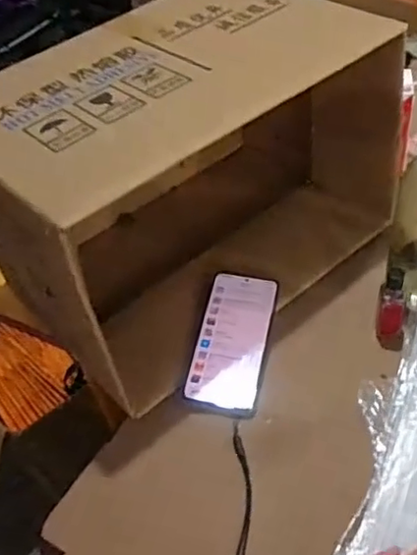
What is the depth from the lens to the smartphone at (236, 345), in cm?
66.4
